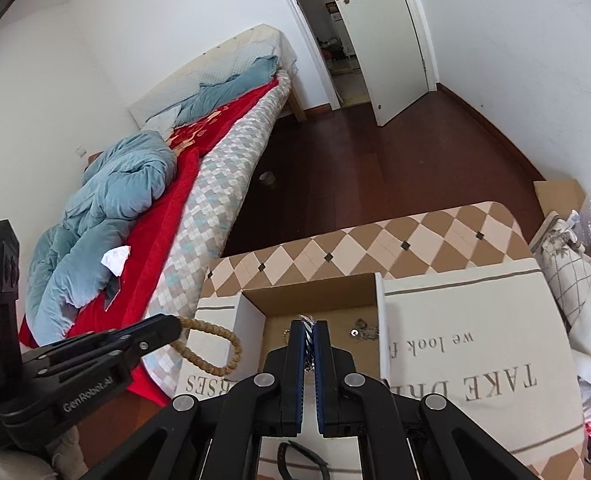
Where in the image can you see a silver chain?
[309, 331]

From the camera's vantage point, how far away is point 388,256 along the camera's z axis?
365 mm

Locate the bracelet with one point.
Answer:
(221, 349)

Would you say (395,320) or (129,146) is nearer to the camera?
(395,320)

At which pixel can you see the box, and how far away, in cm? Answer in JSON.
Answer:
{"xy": [310, 289], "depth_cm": 31.1}

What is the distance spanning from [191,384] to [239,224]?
1.099m

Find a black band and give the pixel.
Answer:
(304, 472)

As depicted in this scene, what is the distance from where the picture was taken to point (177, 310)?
1.560 feet

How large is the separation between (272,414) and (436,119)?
6.071 ft

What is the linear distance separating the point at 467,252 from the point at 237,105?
4.680ft

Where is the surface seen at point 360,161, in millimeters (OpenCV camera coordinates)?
(353, -438, 1364)

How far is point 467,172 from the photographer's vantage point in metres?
1.017

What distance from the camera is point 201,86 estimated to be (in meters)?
1.809

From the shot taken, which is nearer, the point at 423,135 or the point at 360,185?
the point at 360,185

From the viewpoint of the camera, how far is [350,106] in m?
1.975

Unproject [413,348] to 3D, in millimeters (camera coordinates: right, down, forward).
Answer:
(138, 125, 264)

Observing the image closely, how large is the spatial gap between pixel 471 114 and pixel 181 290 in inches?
73.20

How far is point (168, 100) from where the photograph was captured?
74.87 inches

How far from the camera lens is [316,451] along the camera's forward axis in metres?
0.223

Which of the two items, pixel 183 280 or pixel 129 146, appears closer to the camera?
pixel 183 280

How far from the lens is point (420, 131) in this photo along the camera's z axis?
1.377m
